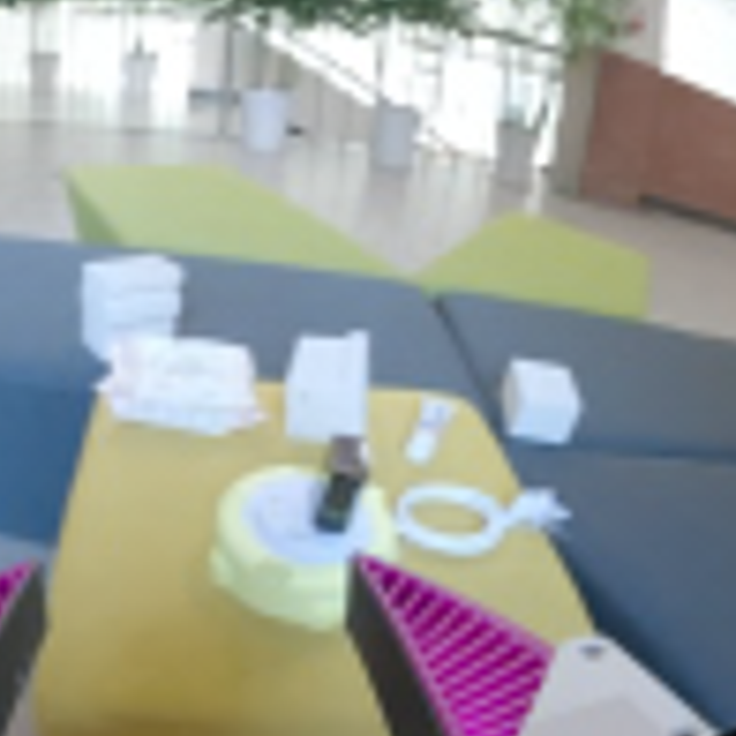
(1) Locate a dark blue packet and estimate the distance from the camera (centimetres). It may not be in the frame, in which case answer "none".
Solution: none
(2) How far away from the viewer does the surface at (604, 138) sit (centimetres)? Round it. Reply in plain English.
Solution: The estimated depth of the surface at (604, 138) from the camera is 470 cm.
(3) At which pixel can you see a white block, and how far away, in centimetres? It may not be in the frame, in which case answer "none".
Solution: (326, 386), 60 cm
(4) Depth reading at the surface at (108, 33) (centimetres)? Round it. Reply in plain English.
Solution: The camera is separated from the surface at (108, 33) by 519 cm.
